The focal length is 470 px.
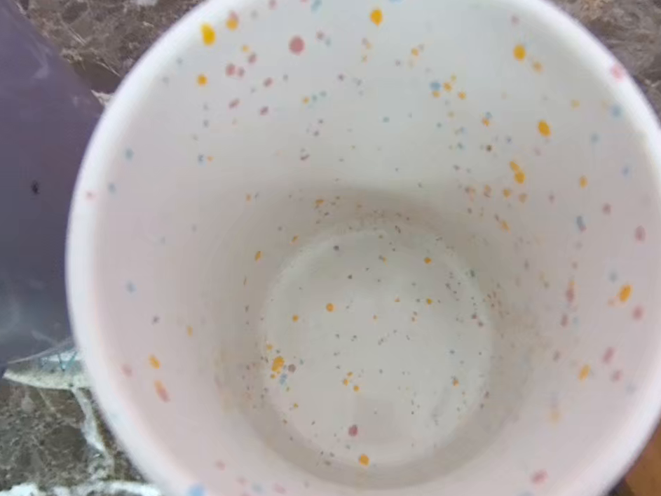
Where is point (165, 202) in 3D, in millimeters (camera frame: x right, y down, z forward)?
(-29, -7, 88)

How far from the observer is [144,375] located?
0.237ft

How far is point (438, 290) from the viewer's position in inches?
5.35

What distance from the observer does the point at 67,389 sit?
0.168 metres

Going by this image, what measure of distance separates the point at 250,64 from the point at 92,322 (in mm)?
49

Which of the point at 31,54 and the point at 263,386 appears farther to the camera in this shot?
the point at 263,386

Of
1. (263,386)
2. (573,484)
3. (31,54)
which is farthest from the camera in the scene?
(263,386)

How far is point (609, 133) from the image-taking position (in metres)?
0.075

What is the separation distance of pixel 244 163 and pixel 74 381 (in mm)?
111

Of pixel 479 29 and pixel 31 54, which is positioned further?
pixel 31 54

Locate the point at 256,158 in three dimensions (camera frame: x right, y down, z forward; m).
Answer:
(-0.015, -0.017, 0.104)

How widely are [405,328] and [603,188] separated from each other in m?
0.070

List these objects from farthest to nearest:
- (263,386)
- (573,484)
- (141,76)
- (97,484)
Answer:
1. (97,484)
2. (263,386)
3. (141,76)
4. (573,484)

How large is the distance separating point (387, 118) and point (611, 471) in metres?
0.078

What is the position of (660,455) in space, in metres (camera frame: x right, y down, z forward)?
(0.105, 0.062, 0.136)

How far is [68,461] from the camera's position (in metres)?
0.166

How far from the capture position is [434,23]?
87 millimetres

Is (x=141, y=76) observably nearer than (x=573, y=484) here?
No

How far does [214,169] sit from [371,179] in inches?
1.71

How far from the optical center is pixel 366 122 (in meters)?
0.108

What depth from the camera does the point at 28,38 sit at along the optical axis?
11.0 cm

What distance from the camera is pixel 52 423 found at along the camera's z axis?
0.558 ft

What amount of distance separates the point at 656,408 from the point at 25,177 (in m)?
0.118
